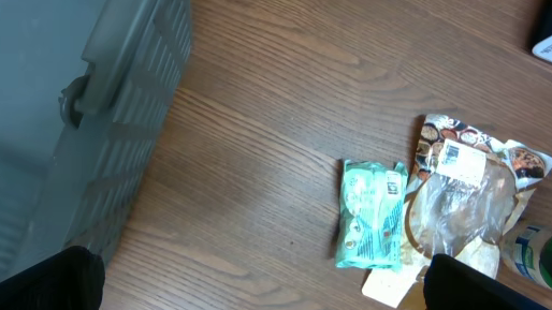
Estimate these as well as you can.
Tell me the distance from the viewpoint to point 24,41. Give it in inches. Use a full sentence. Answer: From the lens, point 24,41 is about 14.3 inches away.
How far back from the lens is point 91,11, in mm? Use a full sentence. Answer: From the viewpoint of this photo, point 91,11 is 373 millimeters away.
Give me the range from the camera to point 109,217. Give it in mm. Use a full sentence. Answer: Measured from the camera, point 109,217 is 286 millimeters away.
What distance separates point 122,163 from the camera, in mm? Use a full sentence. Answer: Looking through the camera, point 122,163 is about 260 millimeters away.
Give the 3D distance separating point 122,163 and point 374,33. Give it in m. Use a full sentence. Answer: Measured in 3D, the distance from point 122,163 to point 374,33 is 0.321 meters.
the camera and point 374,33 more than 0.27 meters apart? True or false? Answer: True
